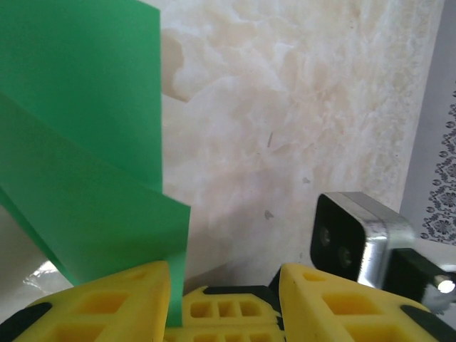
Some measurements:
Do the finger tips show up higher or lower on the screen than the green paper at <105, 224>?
lower
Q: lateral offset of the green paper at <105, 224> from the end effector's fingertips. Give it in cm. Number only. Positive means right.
-3.5
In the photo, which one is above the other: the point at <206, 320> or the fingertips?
the fingertips
